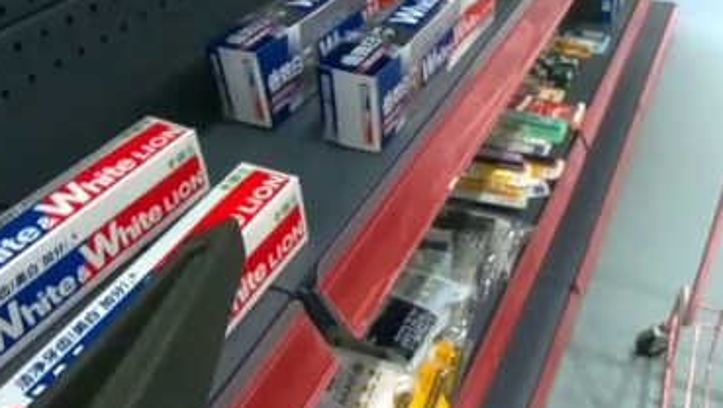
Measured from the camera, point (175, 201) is 39.4 cm away.
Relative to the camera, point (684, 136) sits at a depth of 195.8 cm.
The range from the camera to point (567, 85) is 127.6 cm.
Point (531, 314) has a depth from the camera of 129.6 cm.
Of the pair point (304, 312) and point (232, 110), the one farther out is point (232, 110).
